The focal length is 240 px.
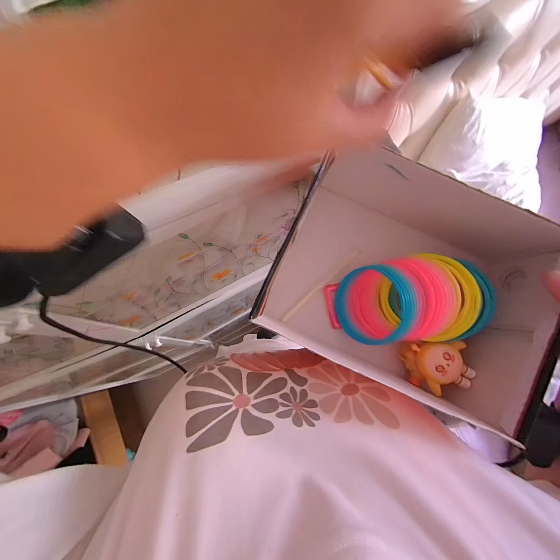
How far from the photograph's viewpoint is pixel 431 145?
0.710 m

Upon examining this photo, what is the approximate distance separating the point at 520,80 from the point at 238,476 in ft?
3.586

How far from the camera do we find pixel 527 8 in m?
0.519

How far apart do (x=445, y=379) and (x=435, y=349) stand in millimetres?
32

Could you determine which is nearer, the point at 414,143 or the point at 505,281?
the point at 505,281

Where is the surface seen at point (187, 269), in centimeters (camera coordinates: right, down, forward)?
(-12.9, -1.4, 33.8)

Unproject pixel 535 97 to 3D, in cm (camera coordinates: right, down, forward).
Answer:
(80.0, -57.1, 76.2)

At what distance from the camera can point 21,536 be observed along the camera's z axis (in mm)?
133

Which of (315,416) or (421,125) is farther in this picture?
(421,125)

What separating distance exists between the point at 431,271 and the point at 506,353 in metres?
0.108

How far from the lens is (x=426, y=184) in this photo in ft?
0.746

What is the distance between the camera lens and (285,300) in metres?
0.301

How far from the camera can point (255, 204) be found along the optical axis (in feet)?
0.919

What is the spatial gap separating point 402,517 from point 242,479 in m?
0.108

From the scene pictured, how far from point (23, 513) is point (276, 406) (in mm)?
161

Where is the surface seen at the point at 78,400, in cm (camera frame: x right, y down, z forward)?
(-71.0, 42.2, 85.6)

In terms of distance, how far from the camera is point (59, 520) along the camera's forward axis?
0.502 feet

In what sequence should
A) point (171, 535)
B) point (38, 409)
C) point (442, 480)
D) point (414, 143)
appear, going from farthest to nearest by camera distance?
point (38, 409)
point (414, 143)
point (442, 480)
point (171, 535)

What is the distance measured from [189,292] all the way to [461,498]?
0.388 m

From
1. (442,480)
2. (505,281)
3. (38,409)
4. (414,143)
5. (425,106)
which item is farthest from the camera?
(38,409)

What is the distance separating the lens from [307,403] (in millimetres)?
216

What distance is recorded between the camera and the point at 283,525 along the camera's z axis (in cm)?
14.8

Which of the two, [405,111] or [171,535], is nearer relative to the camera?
[171,535]
